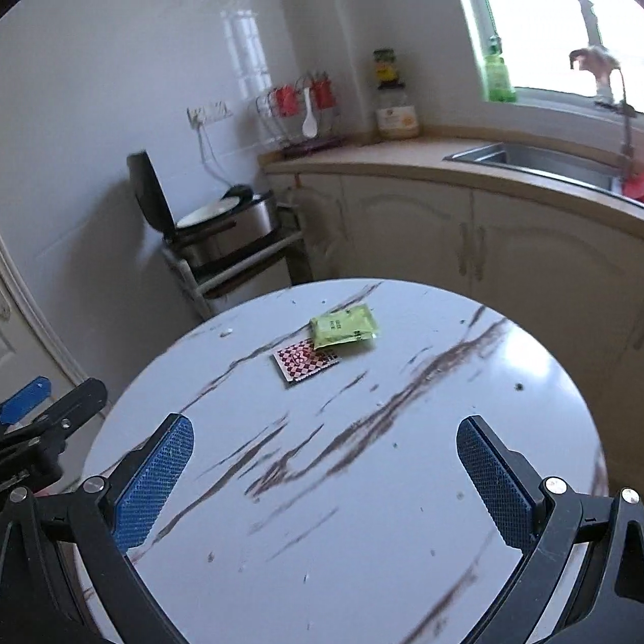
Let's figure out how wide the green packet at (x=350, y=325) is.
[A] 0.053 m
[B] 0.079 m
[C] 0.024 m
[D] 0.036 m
B
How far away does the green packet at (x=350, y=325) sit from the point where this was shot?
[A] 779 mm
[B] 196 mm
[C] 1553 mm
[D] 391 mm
D
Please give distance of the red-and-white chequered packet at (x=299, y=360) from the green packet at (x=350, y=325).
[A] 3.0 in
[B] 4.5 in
A
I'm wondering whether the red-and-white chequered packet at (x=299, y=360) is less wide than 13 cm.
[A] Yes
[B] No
A
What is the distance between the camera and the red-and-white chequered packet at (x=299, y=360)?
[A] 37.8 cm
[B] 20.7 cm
A
